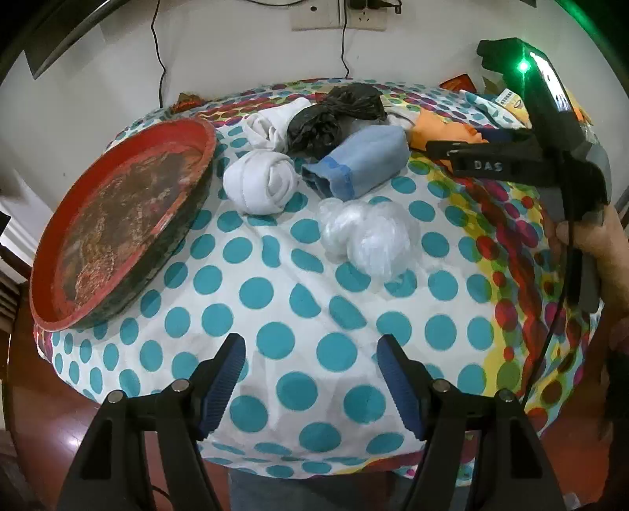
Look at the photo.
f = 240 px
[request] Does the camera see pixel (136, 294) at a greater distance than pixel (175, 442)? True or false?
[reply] true
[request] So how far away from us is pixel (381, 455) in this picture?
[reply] 4.6 in
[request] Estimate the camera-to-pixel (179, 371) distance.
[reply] 5.5 in
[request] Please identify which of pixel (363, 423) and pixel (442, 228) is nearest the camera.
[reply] pixel (363, 423)
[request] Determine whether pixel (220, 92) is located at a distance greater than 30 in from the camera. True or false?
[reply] false
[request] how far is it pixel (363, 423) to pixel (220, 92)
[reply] 21.8 in
